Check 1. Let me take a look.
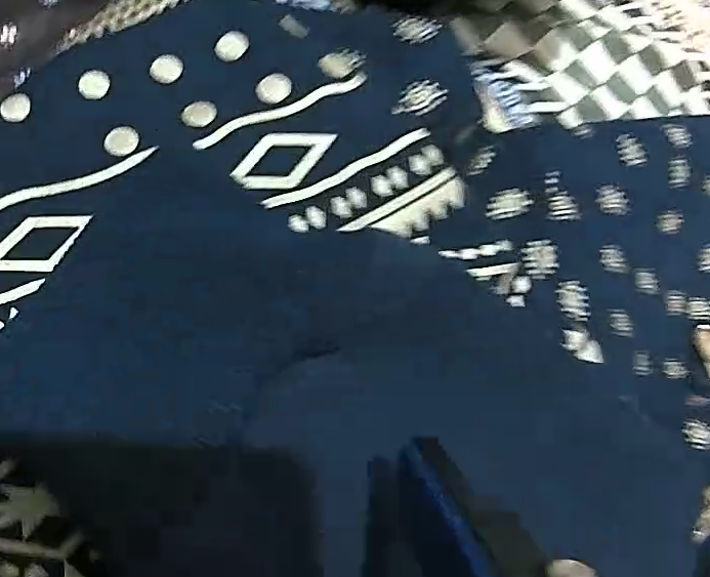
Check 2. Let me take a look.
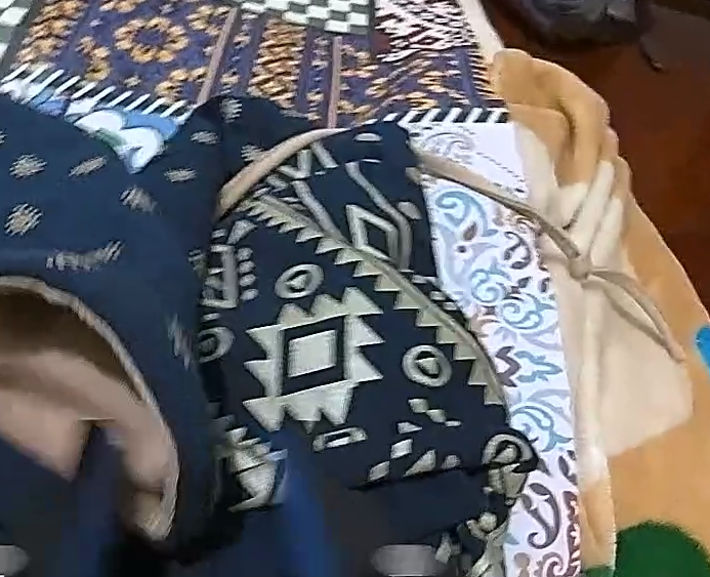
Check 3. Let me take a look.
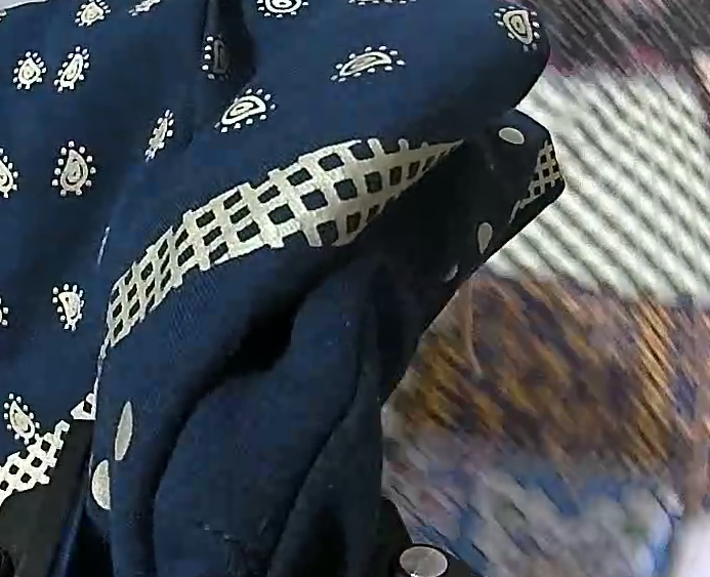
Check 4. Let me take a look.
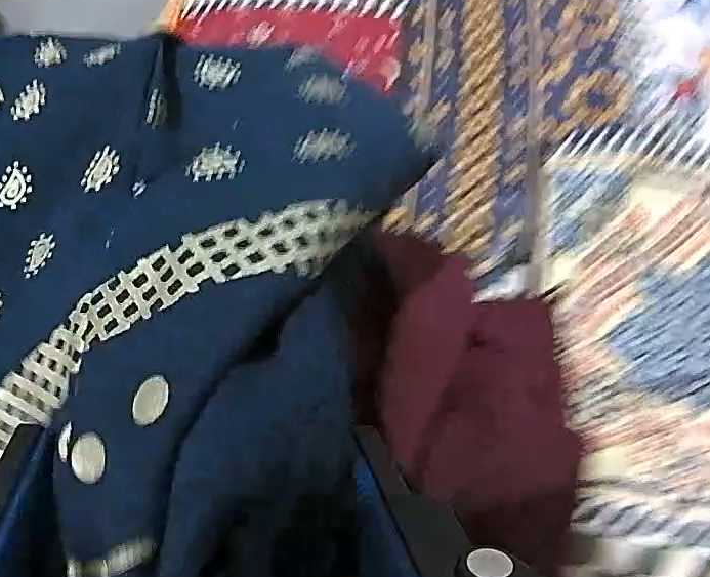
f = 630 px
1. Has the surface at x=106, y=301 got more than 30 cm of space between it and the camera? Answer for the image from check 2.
No.
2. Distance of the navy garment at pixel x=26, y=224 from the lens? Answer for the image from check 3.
Approx. 12.3 cm.
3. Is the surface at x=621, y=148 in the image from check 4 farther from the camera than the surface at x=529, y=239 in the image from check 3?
No.
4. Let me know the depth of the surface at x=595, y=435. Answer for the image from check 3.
Approx. 34.6 cm.
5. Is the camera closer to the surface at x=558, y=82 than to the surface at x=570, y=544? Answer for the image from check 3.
No.
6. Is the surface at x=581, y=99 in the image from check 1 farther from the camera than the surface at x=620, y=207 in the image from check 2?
No.
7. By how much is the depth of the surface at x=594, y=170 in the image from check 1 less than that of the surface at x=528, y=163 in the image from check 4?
14.2 cm.
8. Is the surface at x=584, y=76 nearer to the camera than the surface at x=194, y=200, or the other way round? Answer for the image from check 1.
The surface at x=194, y=200.
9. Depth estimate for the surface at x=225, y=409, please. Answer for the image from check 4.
Approx. 9.1 cm.
